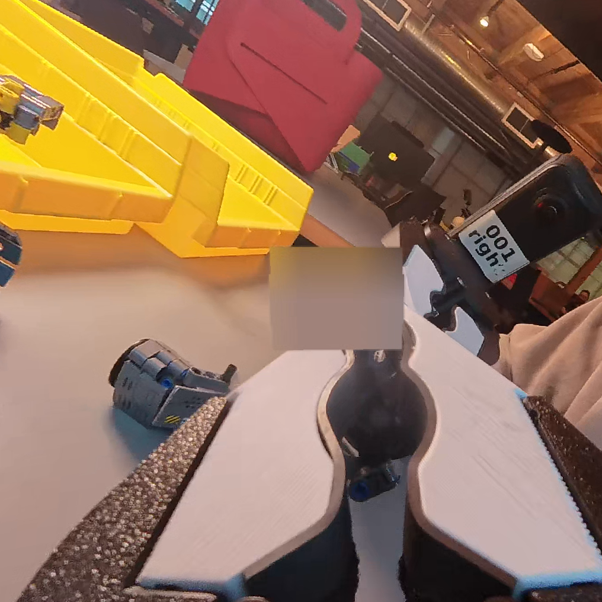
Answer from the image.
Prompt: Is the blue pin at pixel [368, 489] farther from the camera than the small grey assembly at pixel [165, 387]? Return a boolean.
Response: false

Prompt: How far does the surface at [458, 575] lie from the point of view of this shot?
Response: Close to 62 mm.

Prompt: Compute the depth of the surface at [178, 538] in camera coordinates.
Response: Maybe 70 mm.

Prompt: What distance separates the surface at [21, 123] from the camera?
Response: Its depth is about 267 mm.

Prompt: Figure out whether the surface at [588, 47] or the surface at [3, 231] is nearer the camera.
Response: The surface at [3, 231] is nearer.

